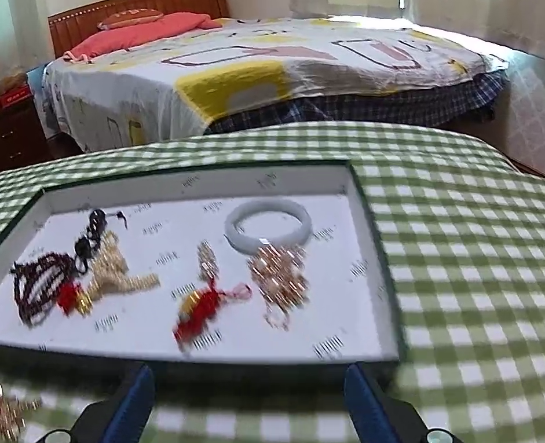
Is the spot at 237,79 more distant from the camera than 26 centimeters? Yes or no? Yes
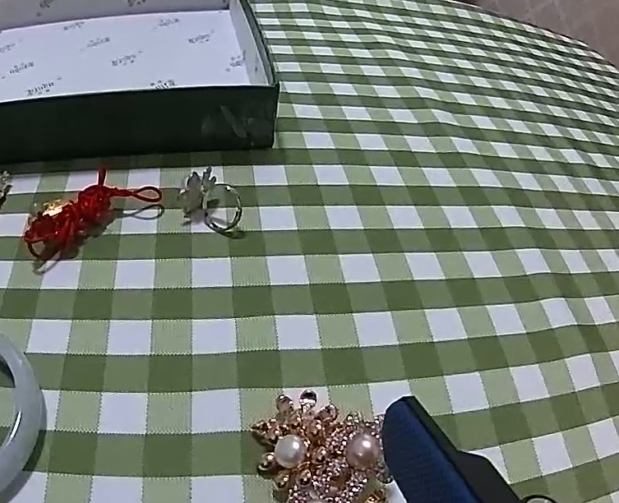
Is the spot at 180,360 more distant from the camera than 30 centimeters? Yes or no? No
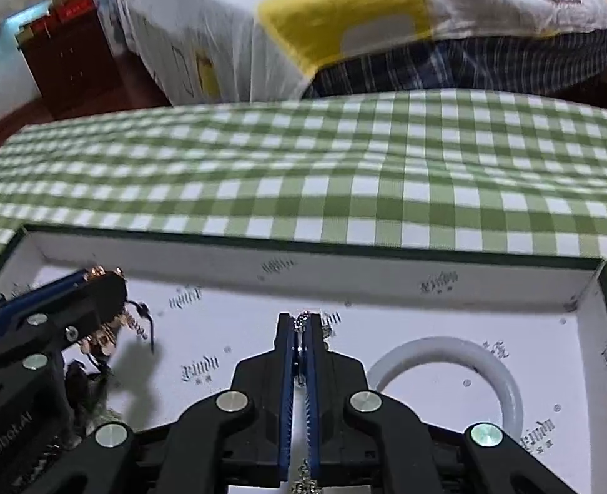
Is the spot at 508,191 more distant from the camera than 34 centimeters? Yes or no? No
